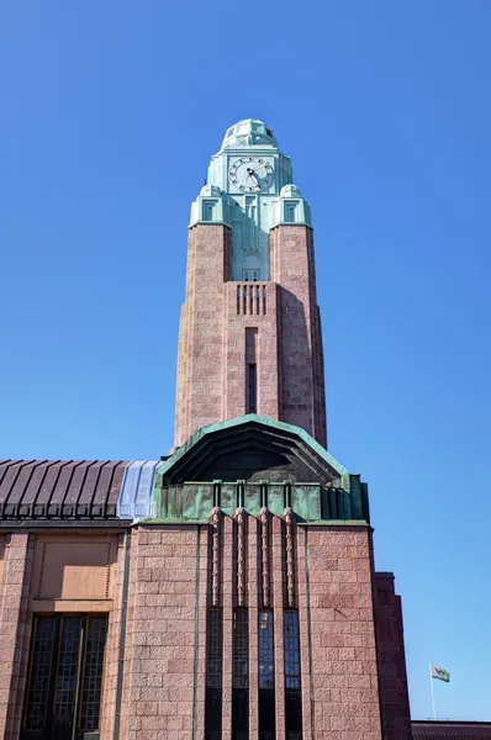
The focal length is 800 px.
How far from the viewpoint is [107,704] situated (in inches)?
867

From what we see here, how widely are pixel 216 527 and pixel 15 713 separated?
7.50 metres

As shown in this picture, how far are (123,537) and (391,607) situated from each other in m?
9.56

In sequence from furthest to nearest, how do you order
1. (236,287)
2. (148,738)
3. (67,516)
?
(236,287), (67,516), (148,738)

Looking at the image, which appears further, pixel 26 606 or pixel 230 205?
pixel 230 205

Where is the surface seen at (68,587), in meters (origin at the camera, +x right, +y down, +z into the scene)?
(-5.26, 6.47, 23.66)

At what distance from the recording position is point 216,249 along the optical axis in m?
41.9

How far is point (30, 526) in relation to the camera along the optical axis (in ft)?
79.3

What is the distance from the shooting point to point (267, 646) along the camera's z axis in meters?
22.1

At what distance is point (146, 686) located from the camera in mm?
21328

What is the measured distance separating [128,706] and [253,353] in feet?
69.8

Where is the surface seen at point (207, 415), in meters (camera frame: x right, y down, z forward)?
(-1.80, 2.16, 38.19)

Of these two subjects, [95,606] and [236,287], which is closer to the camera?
[95,606]

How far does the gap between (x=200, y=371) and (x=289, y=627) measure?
18.6m

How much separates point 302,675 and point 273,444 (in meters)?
7.18

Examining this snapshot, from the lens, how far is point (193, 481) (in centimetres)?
2477

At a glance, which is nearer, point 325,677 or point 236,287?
point 325,677

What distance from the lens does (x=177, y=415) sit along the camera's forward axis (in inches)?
1564

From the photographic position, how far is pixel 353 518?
2422cm

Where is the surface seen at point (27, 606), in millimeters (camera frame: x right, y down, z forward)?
(-6375, 6917, 23328)

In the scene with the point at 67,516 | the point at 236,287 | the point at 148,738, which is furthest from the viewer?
the point at 236,287

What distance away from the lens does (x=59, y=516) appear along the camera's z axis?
24.5 meters

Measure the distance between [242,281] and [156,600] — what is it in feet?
72.5
